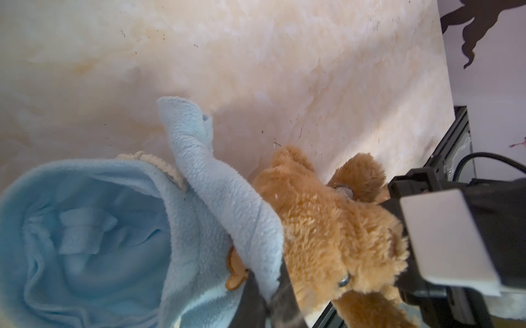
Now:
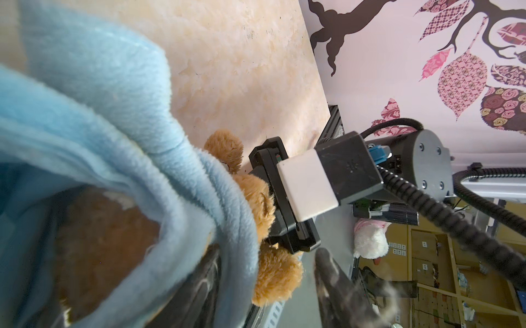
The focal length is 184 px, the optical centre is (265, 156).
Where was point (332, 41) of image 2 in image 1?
[474, 23]
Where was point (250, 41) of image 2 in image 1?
[375, 33]
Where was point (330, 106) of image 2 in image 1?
[456, 107]
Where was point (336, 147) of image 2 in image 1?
moved
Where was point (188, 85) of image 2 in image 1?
[316, 83]
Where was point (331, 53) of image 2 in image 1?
[469, 39]
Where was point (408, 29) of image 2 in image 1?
out of view
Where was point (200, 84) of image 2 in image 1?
[325, 82]
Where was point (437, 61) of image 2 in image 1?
out of view
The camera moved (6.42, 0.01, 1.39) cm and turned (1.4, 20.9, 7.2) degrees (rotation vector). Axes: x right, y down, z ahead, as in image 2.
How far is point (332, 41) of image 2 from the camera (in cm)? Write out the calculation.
Match in image 1: (474, 23)
Lens distortion: small, but non-square pixels can throw off triangulation
Depth ≈ 57.1 cm
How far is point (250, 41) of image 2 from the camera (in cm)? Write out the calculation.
Match in image 1: (375, 33)
Lens distortion: small, but non-square pixels can throw off triangulation
Depth ≈ 33.3 cm
